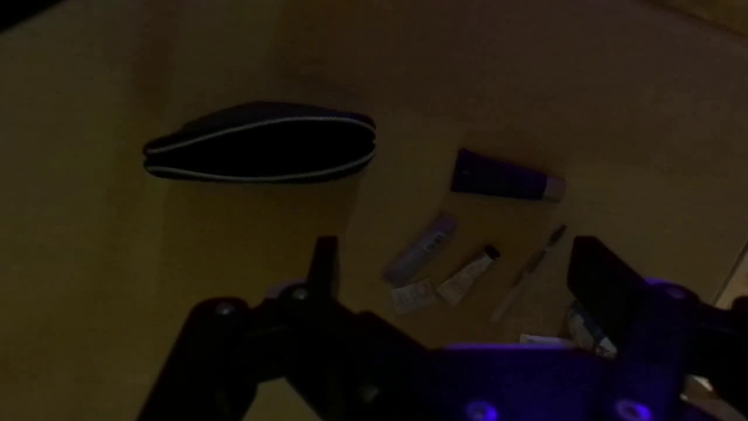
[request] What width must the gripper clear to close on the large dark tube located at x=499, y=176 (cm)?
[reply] approx. 3.9 centimeters
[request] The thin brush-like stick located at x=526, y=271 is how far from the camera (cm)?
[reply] approx. 50.2 centimeters
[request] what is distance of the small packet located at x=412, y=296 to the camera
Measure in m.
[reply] approx. 0.497 meters
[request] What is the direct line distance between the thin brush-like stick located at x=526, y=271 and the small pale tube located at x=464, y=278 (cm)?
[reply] approx. 7.6 centimeters
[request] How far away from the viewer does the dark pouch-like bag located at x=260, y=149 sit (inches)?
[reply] approx. 12.8 inches
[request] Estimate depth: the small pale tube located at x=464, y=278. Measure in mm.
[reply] approx. 492 millimeters
